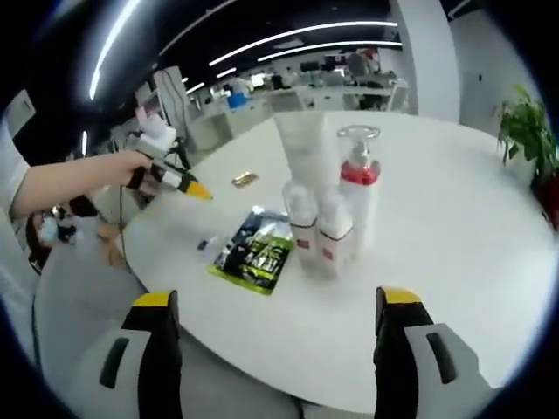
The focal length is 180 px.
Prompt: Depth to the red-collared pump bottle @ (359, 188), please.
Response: ~16.8 centimetres

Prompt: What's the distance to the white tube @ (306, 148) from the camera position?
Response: ~18.8 centimetres

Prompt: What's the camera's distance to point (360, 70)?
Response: ~267.3 centimetres

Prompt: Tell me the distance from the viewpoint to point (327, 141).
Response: ~17.9 centimetres

